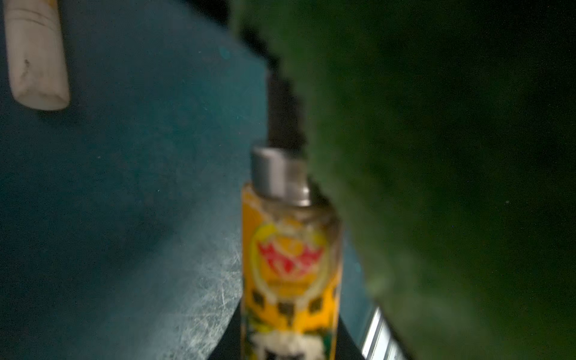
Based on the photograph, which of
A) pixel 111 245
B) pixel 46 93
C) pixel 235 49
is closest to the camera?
pixel 46 93

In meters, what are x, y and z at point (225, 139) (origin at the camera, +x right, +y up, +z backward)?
(-0.057, 0.032, -0.192)

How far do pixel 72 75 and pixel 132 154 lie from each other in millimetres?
62

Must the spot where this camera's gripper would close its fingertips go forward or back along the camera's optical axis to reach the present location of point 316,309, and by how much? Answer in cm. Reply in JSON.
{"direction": "back", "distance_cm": 4.6}

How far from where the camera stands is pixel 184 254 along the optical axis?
0.16m

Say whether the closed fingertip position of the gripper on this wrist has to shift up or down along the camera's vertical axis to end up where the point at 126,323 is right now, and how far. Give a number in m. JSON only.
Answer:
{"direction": "down", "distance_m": 0.041}

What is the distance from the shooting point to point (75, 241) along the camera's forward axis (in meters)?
0.13

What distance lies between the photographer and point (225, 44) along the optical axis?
0.692 ft

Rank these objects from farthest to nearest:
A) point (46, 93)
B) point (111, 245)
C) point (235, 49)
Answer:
point (235, 49)
point (111, 245)
point (46, 93)

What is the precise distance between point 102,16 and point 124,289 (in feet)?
0.63

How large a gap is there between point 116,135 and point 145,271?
0.312 ft

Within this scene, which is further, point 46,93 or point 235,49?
point 235,49

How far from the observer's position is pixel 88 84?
145 mm

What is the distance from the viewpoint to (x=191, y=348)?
0.488 feet

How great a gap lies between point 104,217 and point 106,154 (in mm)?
42

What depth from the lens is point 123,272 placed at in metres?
0.14

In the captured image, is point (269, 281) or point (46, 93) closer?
point (269, 281)

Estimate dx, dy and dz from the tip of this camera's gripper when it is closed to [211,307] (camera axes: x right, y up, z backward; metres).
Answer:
(-0.059, -0.048, -0.065)

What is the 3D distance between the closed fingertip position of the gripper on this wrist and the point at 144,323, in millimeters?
114

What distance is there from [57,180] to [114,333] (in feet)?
0.32

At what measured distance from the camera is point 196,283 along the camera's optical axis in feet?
0.52

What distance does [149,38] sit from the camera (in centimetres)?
17.2

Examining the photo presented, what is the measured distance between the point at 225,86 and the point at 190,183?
97 millimetres

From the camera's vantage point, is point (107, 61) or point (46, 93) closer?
point (46, 93)

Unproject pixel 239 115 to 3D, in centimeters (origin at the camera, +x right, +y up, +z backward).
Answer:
(-4.7, 5.7, -20.5)

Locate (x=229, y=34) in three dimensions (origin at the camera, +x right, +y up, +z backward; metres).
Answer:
(-0.060, 0.141, -0.215)

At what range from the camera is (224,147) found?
19.0 centimetres
